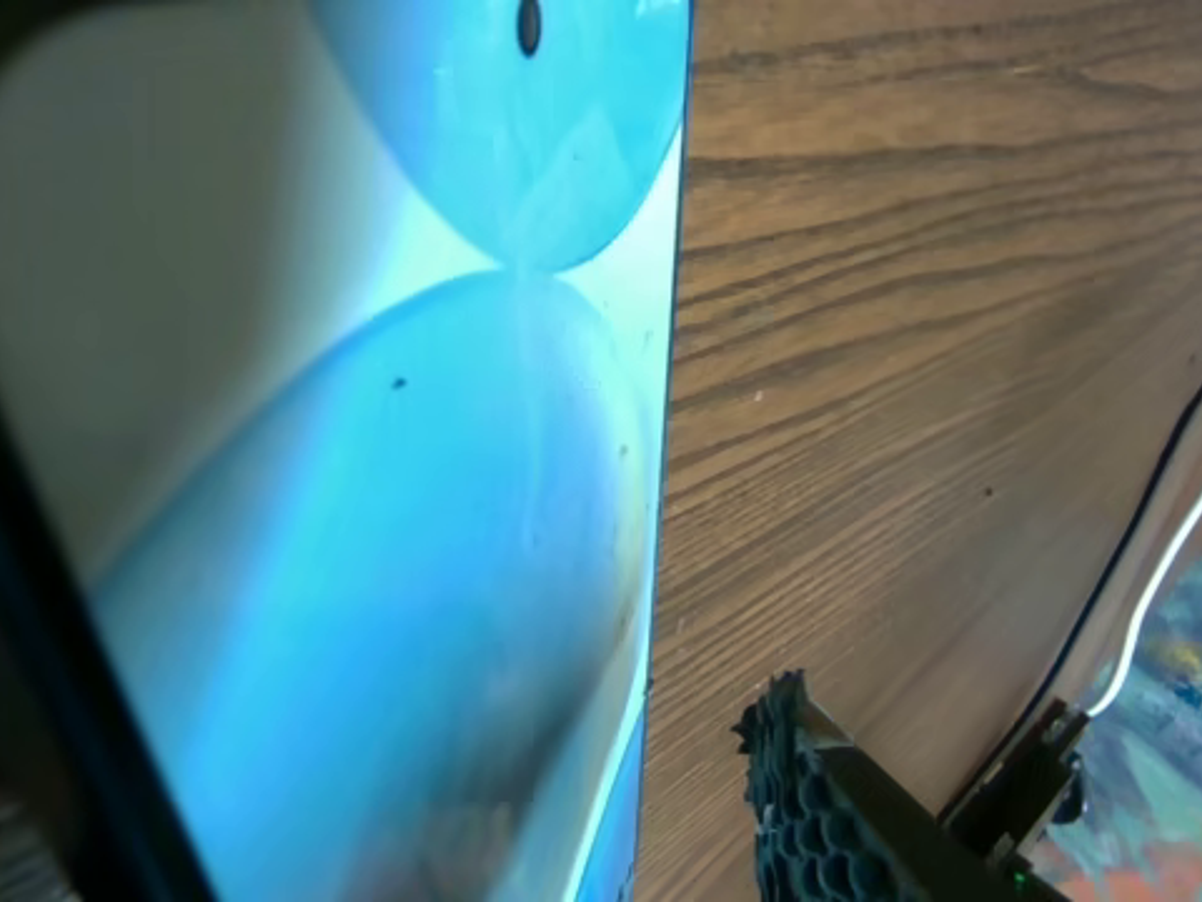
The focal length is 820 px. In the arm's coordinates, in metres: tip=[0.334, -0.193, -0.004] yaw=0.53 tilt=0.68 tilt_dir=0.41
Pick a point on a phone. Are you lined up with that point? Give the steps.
Phone: at (246, 241)
Spot straight below the gripper: (513, 726)
Gap right in the picture ≈ -0.020 m
Gap up in the picture ≈ 0.061 m
Picture right, in the arm's axes = (cos(yaw), sin(yaw)) = (cos(0.53), sin(0.53)) = (0.863, 0.506)
Picture up, in the arm's axes = (-sin(yaw), cos(yaw)) = (-0.506, 0.863)
Move = gap right × picture right + gap up × picture up = -0.020 × (0.863, 0.506) + 0.061 × (-0.506, 0.863) = (-0.048, 0.043) m
Target = tip + move = (0.334, -0.193) + (-0.048, 0.043) = (0.286, -0.150) m
Length of the move = √((-0.048)² + 0.043²) = 0.064 m
Lined up (within 0.02 m)? 0.064 ≥ 0.02, so no
